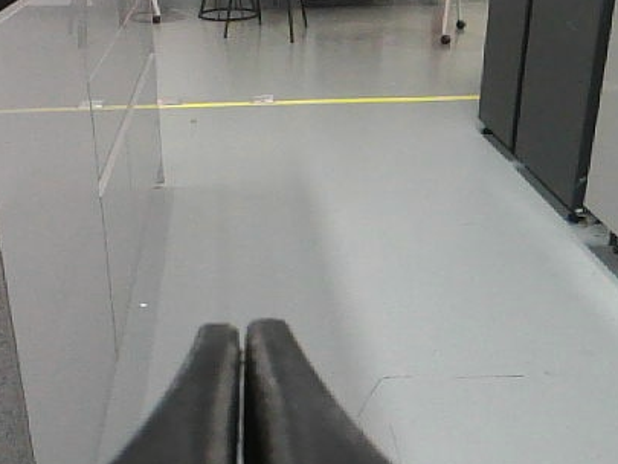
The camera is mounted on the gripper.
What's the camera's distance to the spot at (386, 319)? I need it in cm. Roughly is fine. Approximately 174 cm
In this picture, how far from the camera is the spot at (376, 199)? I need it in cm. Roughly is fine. Approximately 238 cm
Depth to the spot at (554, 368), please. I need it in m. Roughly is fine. Approximately 1.61 m
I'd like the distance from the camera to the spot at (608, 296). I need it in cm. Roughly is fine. Approximately 188 cm
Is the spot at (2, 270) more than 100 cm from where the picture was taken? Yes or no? No
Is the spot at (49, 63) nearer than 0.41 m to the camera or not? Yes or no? No
